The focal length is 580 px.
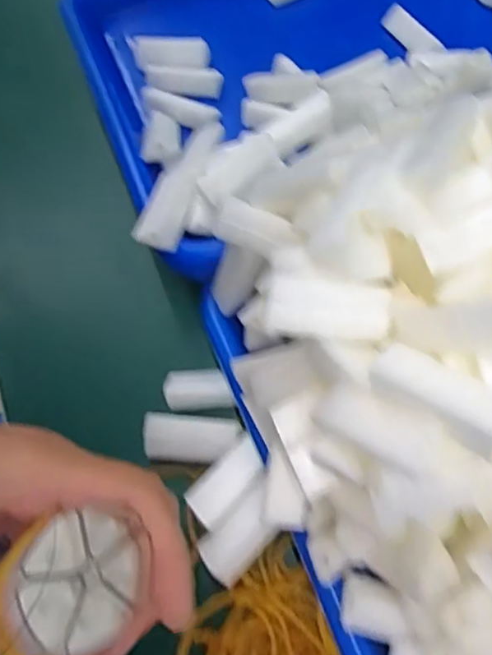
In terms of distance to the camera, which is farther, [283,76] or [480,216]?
[283,76]

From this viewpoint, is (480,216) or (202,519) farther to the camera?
(202,519)

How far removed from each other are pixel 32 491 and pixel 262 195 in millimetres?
142

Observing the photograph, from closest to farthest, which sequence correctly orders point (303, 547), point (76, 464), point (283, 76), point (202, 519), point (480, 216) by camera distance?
point (480, 216) < point (76, 464) < point (303, 547) < point (202, 519) < point (283, 76)

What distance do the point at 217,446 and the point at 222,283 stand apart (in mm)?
78

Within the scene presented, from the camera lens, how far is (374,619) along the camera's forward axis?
0.830 feet

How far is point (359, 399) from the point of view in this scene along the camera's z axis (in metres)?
0.21

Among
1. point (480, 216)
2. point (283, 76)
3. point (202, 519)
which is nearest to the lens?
point (480, 216)

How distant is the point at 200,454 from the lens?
1.004 feet

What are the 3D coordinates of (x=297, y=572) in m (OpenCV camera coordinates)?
(0.026, 0.104, 0.287)

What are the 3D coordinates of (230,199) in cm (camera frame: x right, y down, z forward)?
(-0.6, -6.2, 27.2)

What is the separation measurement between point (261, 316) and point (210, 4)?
0.29 metres

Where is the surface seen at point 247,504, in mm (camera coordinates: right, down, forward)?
(4, 76, 290)

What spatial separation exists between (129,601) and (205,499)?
3.59 inches

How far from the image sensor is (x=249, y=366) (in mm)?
268

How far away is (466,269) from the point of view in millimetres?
204

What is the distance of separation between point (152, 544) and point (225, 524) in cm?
8.3

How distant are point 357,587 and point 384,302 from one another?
0.392ft

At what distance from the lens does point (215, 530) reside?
0.951 feet

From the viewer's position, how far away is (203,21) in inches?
16.84

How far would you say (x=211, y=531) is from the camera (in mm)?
290

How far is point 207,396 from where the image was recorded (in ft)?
1.03
